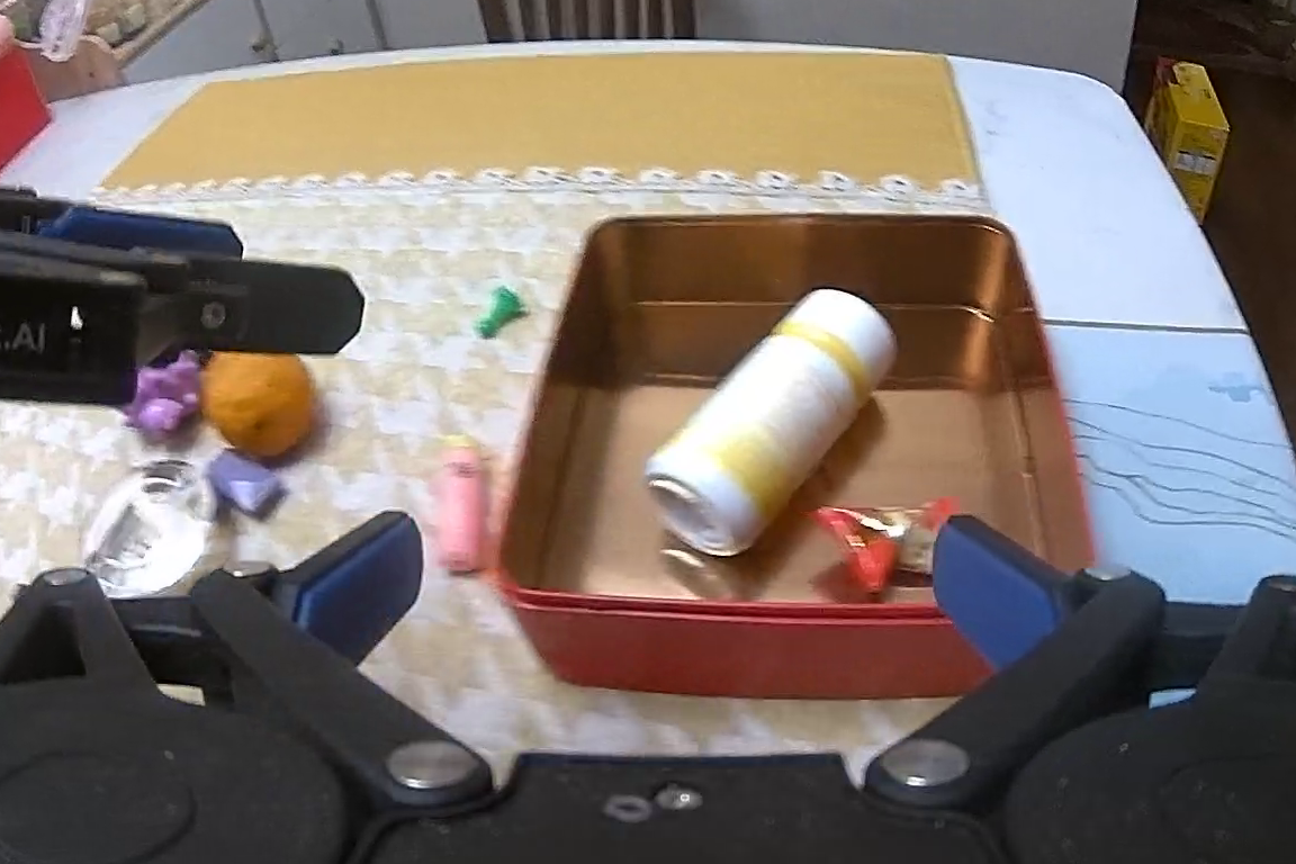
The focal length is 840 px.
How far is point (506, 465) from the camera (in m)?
0.349
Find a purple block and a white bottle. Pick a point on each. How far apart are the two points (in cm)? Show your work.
Purple block: at (239, 482), depth ≈ 33.2 cm
White bottle: at (795, 395), depth ≈ 29.5 cm
Offset across the image ≈ 24.2 cm
Depth offset = 33.2 − 29.5 = 3.7 cm
Distance = √(offset across the image² + depth offset²) = √(24.2² + 3.7²) = 24.5 cm
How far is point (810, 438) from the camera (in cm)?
29.4
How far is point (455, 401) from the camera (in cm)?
37.8
